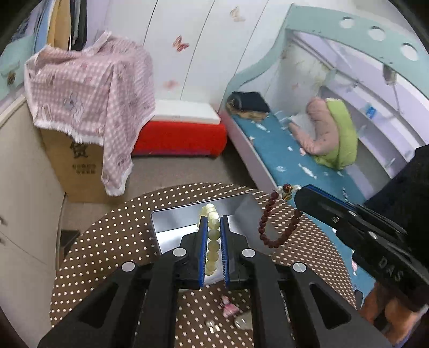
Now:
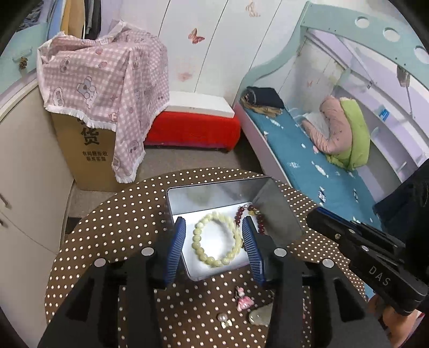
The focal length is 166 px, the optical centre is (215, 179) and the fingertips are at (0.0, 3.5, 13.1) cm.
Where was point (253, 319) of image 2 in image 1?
[239, 324]
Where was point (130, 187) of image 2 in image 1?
[119, 206]
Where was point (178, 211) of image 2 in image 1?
[163, 229]
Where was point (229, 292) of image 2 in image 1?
[215, 300]
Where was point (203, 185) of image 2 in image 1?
[182, 207]
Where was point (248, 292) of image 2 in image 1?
[233, 299]
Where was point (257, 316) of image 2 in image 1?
[242, 321]
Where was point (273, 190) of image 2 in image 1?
[251, 206]
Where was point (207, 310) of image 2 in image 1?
[196, 317]
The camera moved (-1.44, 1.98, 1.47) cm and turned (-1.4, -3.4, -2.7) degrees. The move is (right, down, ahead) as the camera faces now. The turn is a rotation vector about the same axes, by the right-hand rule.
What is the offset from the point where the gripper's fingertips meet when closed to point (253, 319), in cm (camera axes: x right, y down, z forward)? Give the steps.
Match in image 1: (239, 324)
Lens distortion: too large to triangulate
Estimated depth: about 14.3 cm
Right of the camera: about 4.6 cm
Down from the camera: about 16.9 cm
Offset = (right, down, depth) - fingertips = (4.6, 16.9, 14.3) - (0.0, 3.5, 13.1) = (4.6, 13.4, 1.2) cm
Is that point where the fingertips would close? no
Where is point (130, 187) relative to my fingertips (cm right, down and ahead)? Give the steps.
Match in image 1: (119, 206)
Lens distortion: too large to triangulate
Estimated depth: about 22.4 cm
Right of the camera: about -12.5 cm
Down from the camera: about 1.2 cm
Offset = (right, down, depth) - fingertips = (-12.5, 1.2, 22.4) - (0.0, 3.5, 13.1) = (-12.5, -2.3, 9.3) cm
Is that point where the fingertips would close? no
